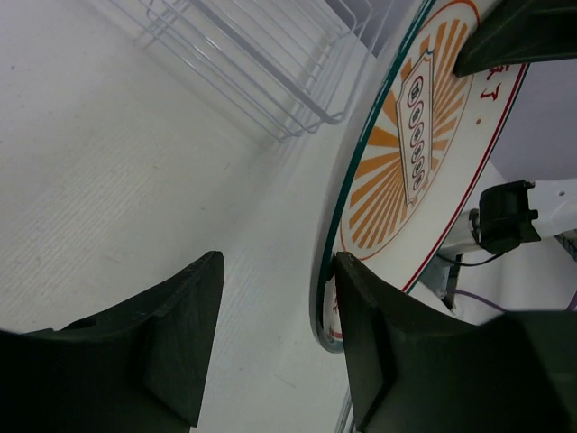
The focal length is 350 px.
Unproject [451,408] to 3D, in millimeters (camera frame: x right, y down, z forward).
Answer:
(23, 27, 51)

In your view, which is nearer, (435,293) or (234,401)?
(234,401)

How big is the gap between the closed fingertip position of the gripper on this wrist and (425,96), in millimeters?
94

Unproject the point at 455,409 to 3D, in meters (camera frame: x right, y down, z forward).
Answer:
(0.024, 0.027, 0.050)

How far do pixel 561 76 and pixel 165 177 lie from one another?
0.662m

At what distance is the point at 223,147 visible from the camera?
414mm

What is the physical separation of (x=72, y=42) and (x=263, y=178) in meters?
0.239

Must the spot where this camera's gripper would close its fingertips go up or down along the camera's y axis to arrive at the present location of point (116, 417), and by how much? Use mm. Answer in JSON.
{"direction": "down", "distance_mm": 22}

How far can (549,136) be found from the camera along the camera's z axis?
0.677m

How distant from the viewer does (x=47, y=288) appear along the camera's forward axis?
285mm

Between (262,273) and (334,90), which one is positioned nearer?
(262,273)

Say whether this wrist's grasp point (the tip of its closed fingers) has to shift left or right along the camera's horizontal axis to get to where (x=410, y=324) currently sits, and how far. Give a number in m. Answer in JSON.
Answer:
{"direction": "right", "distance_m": 0.031}

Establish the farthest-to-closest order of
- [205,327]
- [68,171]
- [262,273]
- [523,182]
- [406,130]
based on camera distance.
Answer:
[523,182]
[262,273]
[68,171]
[406,130]
[205,327]

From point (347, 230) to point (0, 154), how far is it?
1.007ft

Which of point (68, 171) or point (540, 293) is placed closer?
point (68, 171)

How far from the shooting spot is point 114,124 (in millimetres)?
349

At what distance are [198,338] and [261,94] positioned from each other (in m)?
0.407

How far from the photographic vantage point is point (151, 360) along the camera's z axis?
78 mm

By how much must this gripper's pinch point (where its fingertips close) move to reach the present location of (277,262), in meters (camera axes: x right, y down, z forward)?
(-0.010, 0.033, 0.268)

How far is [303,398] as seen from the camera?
15.44 inches

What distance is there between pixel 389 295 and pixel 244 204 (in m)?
0.329

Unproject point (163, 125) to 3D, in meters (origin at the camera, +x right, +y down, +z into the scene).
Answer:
(-0.137, -0.103, 0.378)

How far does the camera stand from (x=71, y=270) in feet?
0.977

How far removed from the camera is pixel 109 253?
0.318 metres

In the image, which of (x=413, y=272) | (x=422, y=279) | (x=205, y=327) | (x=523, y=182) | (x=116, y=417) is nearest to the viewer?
(x=116, y=417)

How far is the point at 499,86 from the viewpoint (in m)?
0.200

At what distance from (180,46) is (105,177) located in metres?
0.192
